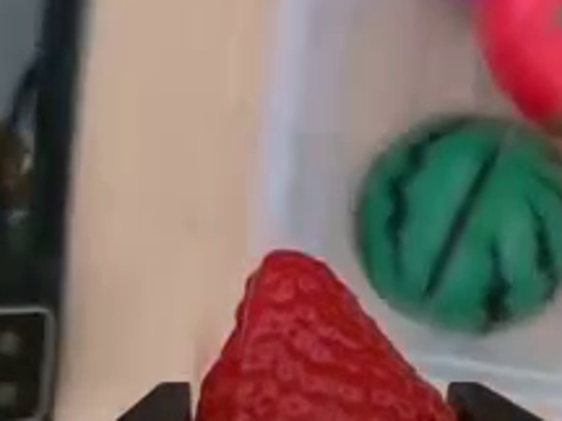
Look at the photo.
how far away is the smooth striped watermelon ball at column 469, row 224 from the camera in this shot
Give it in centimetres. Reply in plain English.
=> From the viewpoint of this photo, the smooth striped watermelon ball at column 469, row 224 is 20.5 cm away.
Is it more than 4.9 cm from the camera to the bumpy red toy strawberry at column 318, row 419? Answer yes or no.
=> yes
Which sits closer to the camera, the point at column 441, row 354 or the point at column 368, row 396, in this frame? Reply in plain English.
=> Comparing the point at column 441, row 354 with the point at column 368, row 396, the nearer to the camera is the point at column 368, row 396.
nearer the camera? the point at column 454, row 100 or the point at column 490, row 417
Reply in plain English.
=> Measured from the camera, the closer of the point at column 454, row 100 and the point at column 490, row 417 is the point at column 490, row 417.
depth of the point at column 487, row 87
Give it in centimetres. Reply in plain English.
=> The distance from the camera to the point at column 487, row 87 is 27.0 cm.
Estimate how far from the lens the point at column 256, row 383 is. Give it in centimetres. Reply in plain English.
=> The z-distance from the camera to the point at column 256, row 383 is 9.1 cm.
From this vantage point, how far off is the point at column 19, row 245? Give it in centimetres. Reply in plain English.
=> In camera coordinates, the point at column 19, row 245 has a depth of 30.4 cm.
